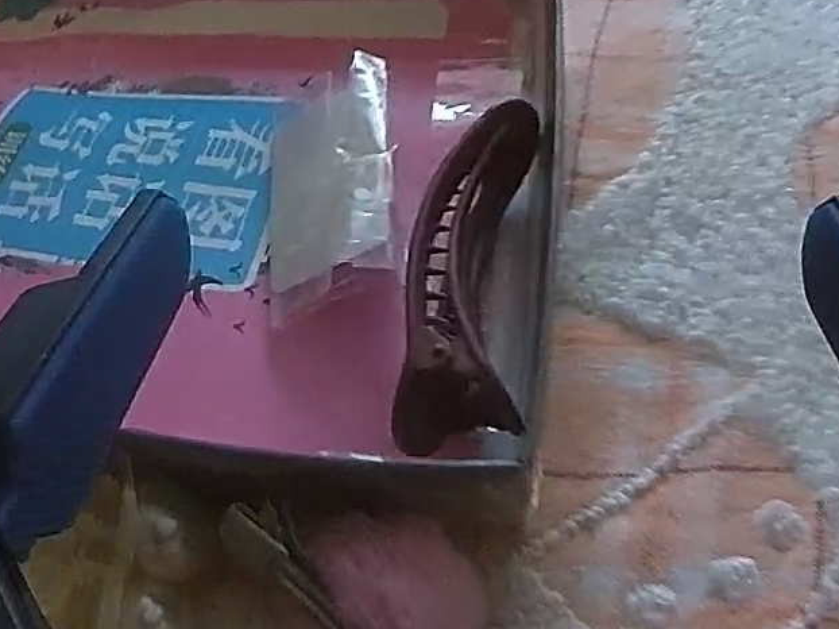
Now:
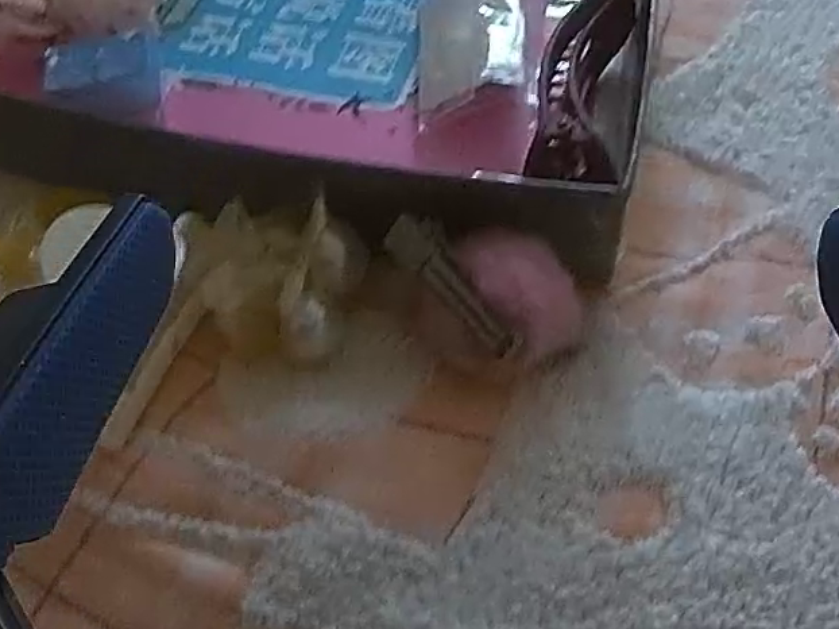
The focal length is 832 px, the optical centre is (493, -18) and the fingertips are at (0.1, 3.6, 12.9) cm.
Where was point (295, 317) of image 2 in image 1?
[124, 625]
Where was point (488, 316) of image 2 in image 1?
out of view
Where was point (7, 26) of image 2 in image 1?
out of view
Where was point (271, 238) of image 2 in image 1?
[83, 524]
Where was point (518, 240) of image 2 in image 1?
[388, 536]
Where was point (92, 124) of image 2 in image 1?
out of view
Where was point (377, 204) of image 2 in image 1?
[202, 480]
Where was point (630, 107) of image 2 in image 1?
[539, 263]
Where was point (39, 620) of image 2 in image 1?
out of view
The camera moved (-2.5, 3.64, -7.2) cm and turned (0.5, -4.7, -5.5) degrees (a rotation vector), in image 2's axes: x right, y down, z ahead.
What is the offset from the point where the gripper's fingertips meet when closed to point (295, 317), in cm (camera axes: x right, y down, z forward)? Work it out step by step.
Match in image 1: (124, 625)
Lens distortion: too large to triangulate
Depth: about 18.8 cm
Right of the camera: about -4.9 cm
Down from the camera: about 8.2 cm
Offset = (right, down, depth) - fingertips = (-4.9, 8.2, 18.8) - (0.1, 3.6, 12.9) = (-5.0, 4.6, 5.9) cm
Between the fingers? no
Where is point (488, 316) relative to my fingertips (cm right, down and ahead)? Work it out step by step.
Match in image 1: out of view, so can't triangulate
Depth: about 18.5 cm
Right of the camera: about -0.1 cm
Down from the camera: about 7.9 cm
Offset = (right, down, depth) - fingertips = (-0.1, 7.9, 18.5) - (0.1, 3.6, 12.9) = (-0.2, 4.3, 5.6) cm
Between the fingers? no
